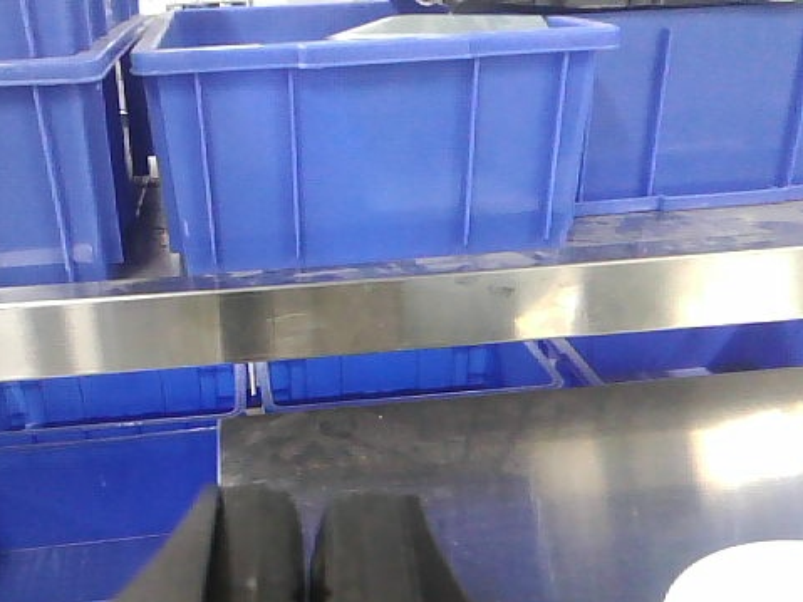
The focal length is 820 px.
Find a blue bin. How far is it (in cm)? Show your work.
Position in the image: (312, 151)
Edge pixels: (154, 143), (583, 126)
Size in the image = √((583 − 154)² + (143 − 126)²) = 429 px
Real size ≈ 32.1 cm
Distance = focal length × real size / size in the image = 820 × 32.1 / 429 = 61.4 cm
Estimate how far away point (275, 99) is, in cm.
59.1
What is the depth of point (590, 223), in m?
0.720
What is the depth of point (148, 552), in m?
1.149
